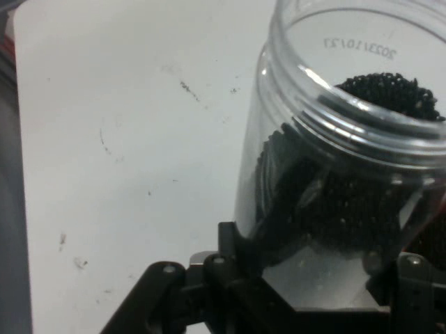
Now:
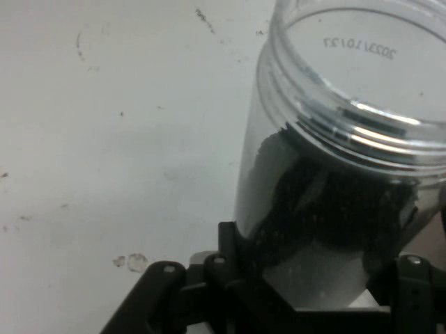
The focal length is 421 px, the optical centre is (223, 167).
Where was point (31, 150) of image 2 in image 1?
[95, 239]
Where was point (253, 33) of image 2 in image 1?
[230, 93]
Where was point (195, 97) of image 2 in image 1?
[197, 164]
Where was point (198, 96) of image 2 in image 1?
[199, 163]
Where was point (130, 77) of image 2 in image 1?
[147, 159]
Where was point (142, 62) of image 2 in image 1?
[152, 144]
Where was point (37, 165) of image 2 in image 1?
[103, 250]
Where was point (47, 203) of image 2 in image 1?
[117, 277]
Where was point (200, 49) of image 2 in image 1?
[192, 119]
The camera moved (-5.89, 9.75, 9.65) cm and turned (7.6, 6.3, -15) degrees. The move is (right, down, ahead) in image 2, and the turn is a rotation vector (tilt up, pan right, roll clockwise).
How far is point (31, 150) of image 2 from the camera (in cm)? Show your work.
Same point in image 1: (95, 239)
Lens distortion: small
With the camera's turn undone = (95, 239) rotated by (-7.6, -6.3, 15) degrees = (15, 257)
Shift in y = 257 − 150 = 107 px
Pixels from centre = 257 − 167 = 90 px
Depth = (focal length × move down − pixels from centre × move ahead) ÷ shift = (421 × 9.75 − 90 × 9.65) ÷ 107 = (4104.75 − 868.5) ÷ 107 = 3236.25 ÷ 107 = 30.2 cm
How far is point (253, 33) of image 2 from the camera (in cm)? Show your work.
Same point in image 1: (230, 93)
Lens distortion: small
With the camera's turn undone = (230, 93) rotated by (-7.6, -6.3, 15) degrees = (196, 147)
Shift in y = 147 − 33 = 114 px
Pixels from centre = 147 − 167 = -20 px
Depth = (focal length × move down − pixels from centre × move ahead) ÷ shift = (421 × 9.75 − (-20) × 9.65) ÷ 114 = (4104.75 − (-193)) ÷ 114 = 4297.75 ÷ 114 = 37.7 cm
